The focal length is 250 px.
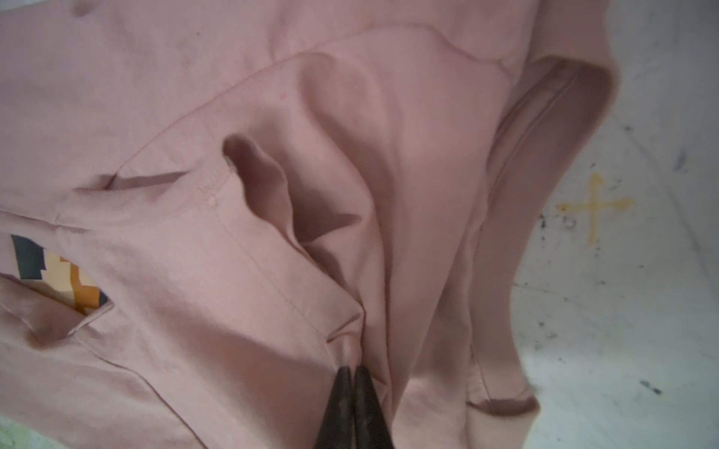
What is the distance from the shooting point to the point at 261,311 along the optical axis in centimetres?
10.3

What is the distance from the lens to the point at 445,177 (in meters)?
0.096

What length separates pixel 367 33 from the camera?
0.291 ft

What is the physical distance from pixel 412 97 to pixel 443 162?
0.025m

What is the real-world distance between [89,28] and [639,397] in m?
0.284

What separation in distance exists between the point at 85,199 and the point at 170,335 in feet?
0.241

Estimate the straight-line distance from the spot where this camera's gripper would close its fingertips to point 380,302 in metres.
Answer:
0.029

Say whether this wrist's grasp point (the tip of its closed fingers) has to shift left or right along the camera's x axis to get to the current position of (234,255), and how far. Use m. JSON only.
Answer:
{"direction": "left", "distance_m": 0.046}

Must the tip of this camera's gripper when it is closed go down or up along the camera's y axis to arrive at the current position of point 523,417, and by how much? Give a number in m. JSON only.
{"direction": "down", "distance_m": 0.024}

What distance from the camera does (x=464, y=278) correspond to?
107 mm

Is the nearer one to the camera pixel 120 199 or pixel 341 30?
pixel 341 30

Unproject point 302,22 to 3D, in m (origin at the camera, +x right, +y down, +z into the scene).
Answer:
(-0.019, -0.075, 0.094)

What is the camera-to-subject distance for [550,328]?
0.111m

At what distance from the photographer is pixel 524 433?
11.2cm

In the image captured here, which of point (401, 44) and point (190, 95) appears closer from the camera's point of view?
point (401, 44)

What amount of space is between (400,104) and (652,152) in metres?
0.100

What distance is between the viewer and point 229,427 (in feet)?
0.430

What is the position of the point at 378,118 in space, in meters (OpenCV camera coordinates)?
(0.009, -0.041, 0.093)

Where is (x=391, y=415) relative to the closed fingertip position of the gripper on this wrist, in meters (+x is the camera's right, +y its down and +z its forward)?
(0.016, 0.015, 0.004)

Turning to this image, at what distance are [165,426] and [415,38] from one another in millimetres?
220

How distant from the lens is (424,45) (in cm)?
8.6

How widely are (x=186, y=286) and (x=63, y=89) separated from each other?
4.37 inches

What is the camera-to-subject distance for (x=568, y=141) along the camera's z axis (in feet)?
0.324

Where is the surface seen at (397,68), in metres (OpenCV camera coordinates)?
(0.016, -0.056, 0.088)
